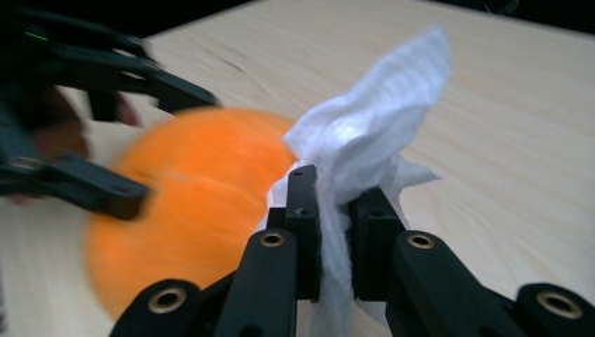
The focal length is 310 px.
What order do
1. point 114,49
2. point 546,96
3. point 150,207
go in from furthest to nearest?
1. point 546,96
2. point 114,49
3. point 150,207

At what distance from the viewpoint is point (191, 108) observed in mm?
177

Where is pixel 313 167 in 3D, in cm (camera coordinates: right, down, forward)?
(0.5, 0.0, 9.3)

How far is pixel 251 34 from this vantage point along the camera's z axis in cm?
44.7

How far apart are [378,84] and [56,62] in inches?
6.49

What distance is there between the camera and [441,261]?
0.060 meters

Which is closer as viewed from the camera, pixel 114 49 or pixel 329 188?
pixel 329 188

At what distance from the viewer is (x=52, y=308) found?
0.181m

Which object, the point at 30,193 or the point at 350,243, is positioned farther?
the point at 30,193

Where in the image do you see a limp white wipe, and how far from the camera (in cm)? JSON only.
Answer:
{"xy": [372, 134], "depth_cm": 8.5}

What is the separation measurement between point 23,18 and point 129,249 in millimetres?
148

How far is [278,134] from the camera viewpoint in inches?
4.98

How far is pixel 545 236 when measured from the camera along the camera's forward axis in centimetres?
18.9

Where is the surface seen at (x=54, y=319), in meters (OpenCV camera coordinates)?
(-0.141, 0.088, 0.176)

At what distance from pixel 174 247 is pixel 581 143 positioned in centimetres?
30.7

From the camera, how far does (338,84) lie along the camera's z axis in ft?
1.086

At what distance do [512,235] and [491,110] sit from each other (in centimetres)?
13.8

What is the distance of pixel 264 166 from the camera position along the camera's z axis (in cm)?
11.0
